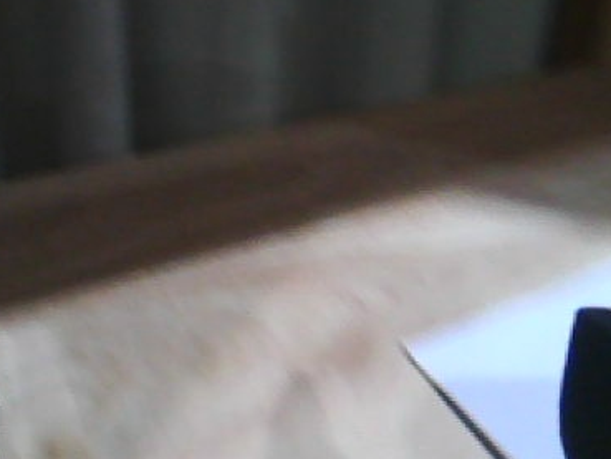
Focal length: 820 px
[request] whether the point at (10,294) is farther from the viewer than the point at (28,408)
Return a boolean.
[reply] True
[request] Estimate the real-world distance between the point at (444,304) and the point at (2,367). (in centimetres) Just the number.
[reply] 17.5
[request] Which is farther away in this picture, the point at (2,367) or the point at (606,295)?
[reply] point at (606,295)
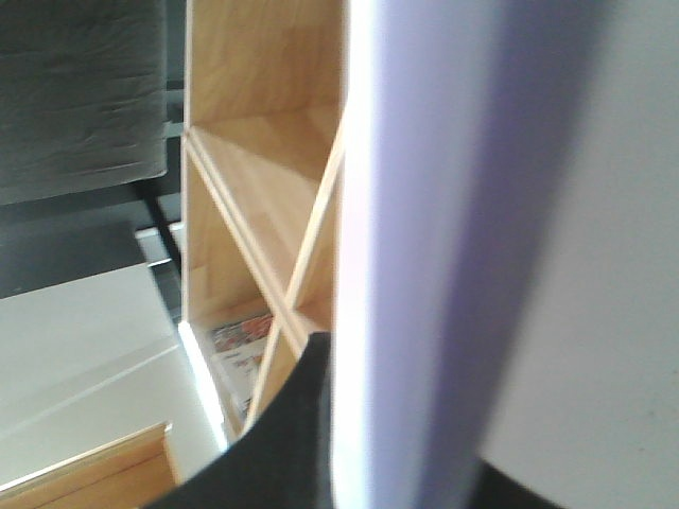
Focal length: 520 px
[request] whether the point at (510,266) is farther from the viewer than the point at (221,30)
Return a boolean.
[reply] False
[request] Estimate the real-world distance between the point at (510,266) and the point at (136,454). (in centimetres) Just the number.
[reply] 130.2
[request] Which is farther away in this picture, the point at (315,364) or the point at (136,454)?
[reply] point at (136,454)
